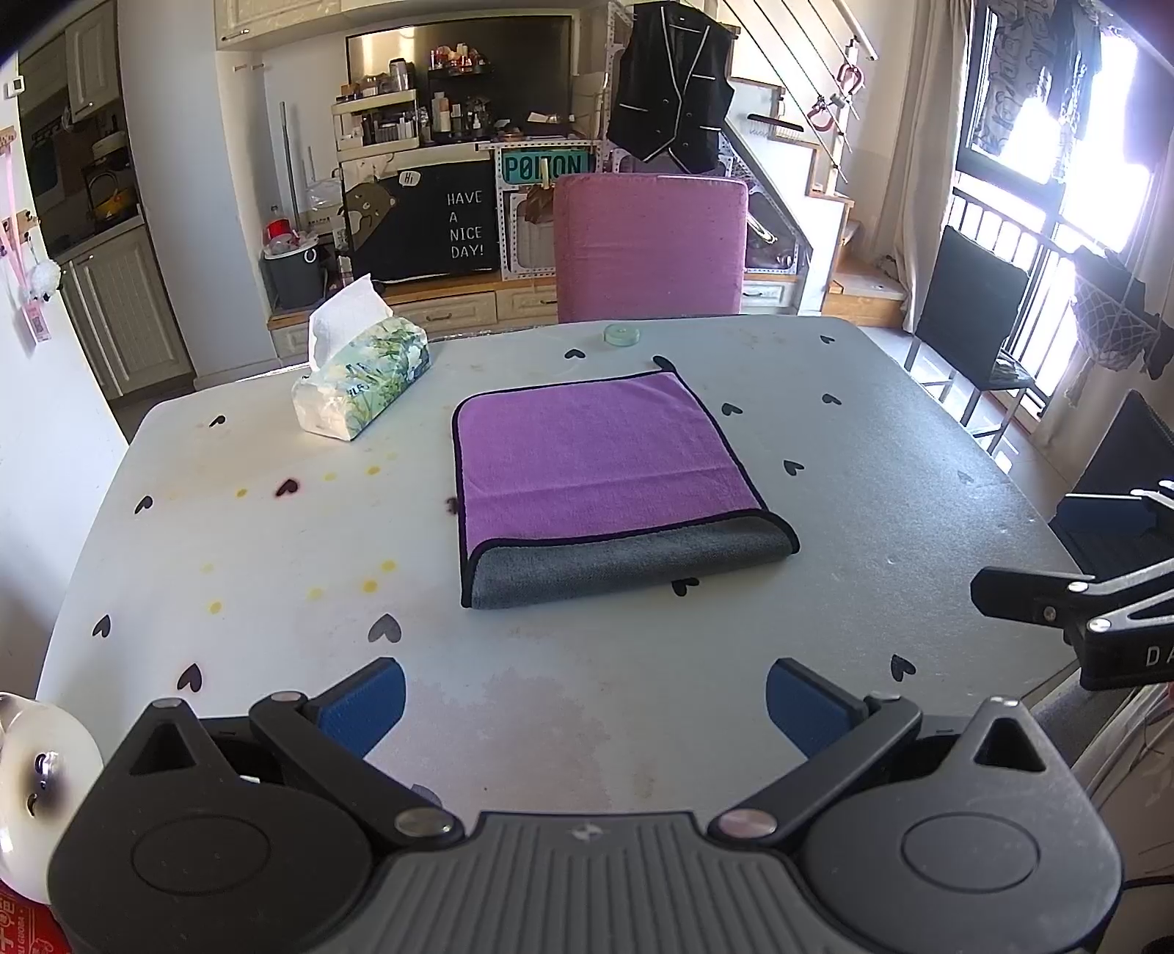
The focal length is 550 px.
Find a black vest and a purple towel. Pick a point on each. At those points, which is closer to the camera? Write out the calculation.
Black vest: at (674, 94), depth ≈ 151.0 cm
Purple towel: at (585, 485), depth ≈ 53.8 cm
Depths: 53.8 < 151.0
Answer: purple towel
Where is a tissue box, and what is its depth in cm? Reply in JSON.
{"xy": [368, 372], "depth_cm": 57.5}
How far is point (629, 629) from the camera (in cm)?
43.5
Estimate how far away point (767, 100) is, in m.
1.597
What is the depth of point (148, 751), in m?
0.068
